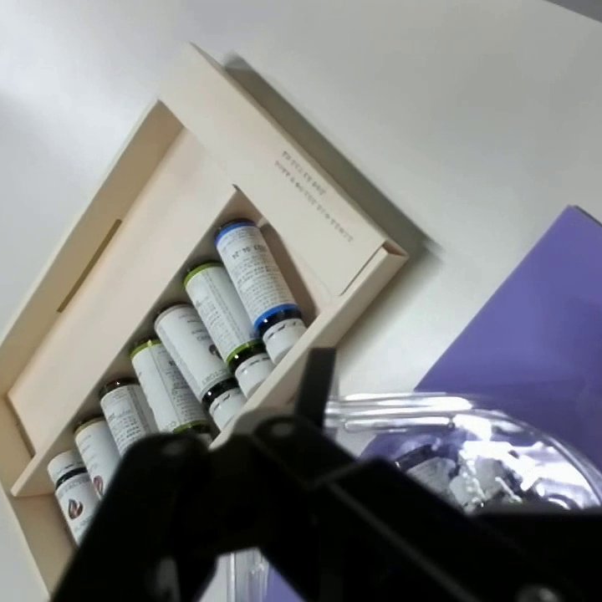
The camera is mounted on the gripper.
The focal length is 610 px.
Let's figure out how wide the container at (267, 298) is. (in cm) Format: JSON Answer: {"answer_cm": 2.3}
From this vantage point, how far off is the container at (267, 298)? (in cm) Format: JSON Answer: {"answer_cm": 29.8}
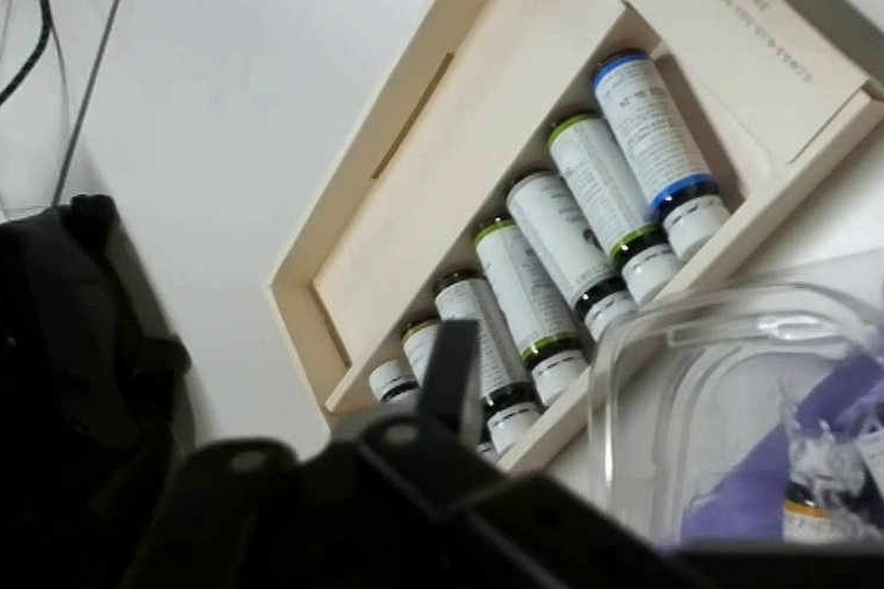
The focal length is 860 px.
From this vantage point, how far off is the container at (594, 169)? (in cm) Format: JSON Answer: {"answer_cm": 31.2}
